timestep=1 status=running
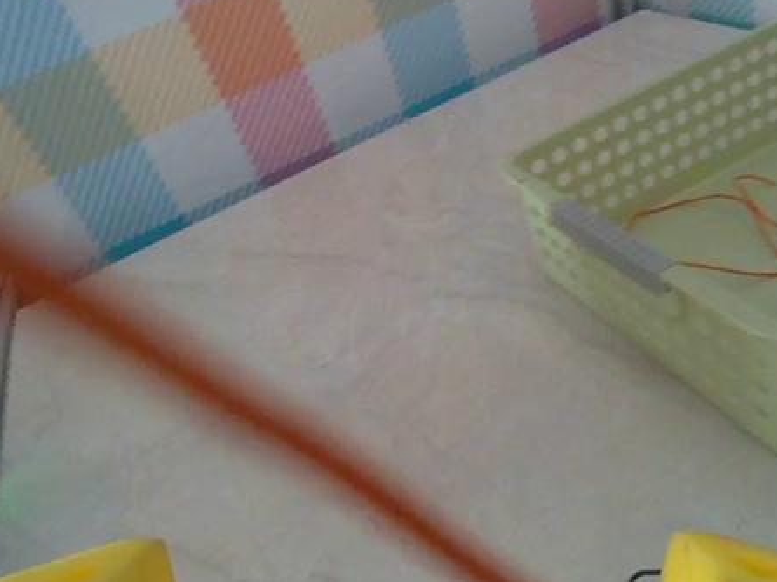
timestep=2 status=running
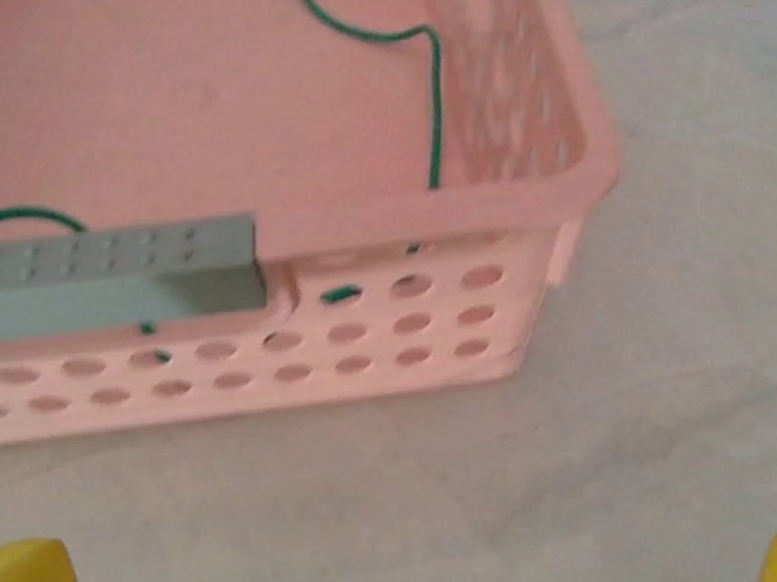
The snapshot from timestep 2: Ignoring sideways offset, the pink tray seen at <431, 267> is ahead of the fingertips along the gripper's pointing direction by 5.4 cm.
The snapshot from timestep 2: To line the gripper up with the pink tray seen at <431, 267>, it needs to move 0.3 cm to the right.
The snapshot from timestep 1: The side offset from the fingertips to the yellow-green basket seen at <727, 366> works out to 13.4 cm to the right.
